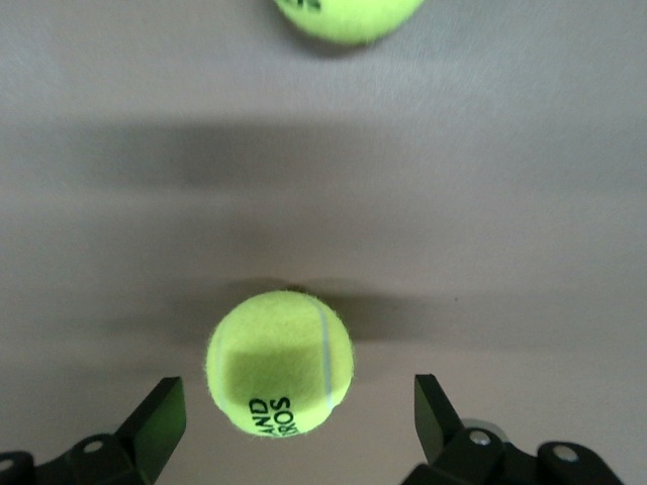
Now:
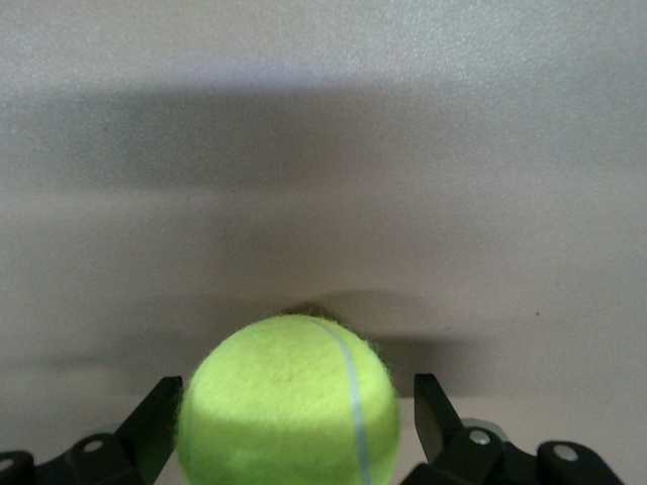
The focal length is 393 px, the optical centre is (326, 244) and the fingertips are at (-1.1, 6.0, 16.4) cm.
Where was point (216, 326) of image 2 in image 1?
[227, 299]
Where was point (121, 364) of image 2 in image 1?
[158, 330]
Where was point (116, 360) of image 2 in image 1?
[155, 327]
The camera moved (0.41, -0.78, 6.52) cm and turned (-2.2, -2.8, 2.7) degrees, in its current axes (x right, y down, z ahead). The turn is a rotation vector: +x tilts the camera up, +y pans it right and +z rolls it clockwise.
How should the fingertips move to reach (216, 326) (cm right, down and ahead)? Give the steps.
Match in image 1: (227, 299)
Lens distortion: small
Corrected for the turn = (227, 299) rotated by (2.2, 2.8, -2.7) degrees = (250, 287)
Disparity in y = 287 - 326 = -39 px
Pixels from centre = 287 - 244 = 43 px
Depth = (focal length · move down - pixels from centre · move ahead) / disparity = (393 · (-0.78) - 43 · 6.52) / (-39) = (-306.54 - 280.36) / (-39) = -586.9 / (-39) = 15.0 cm
Right of the camera = (x - centre x) · depth / focal length = (216 - 326) · 15.0 / 393 = -4.2 cm
Down from the camera = (y - centre y) · depth / focal length = (326 - 244) · 15.0 / 393 = 3.1 cm
From the fingertips = (right, down, depth) - fingertips = (-4.2, 3.1, 15.0) - (-1.1, 6.0, 16.4) = (-3.1, -2.9, -1.4) cm
If I closed now, would that point be between the fingertips? no
